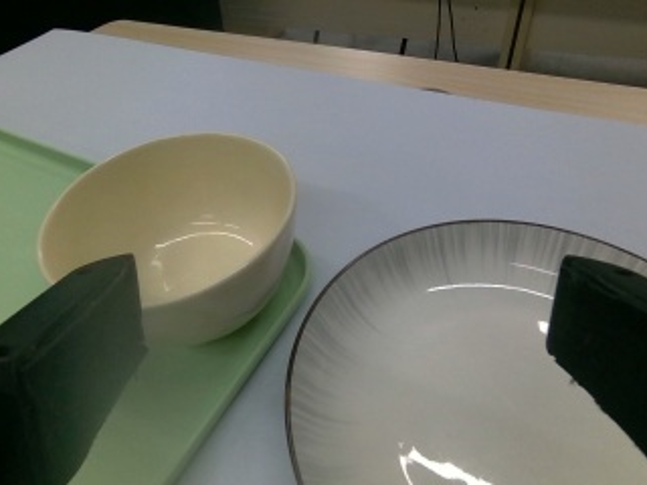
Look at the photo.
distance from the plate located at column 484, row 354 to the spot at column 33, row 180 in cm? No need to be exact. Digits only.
34
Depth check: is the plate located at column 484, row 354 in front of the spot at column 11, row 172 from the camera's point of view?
Yep.
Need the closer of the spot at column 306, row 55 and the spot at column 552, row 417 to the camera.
spot at column 552, row 417
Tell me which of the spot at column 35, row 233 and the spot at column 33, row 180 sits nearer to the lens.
spot at column 35, row 233
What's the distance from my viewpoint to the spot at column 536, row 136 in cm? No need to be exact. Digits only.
32
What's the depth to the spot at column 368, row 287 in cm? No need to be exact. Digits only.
21
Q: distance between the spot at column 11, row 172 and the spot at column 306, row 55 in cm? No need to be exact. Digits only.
32
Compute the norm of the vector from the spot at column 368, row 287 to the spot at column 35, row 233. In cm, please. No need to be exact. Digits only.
23
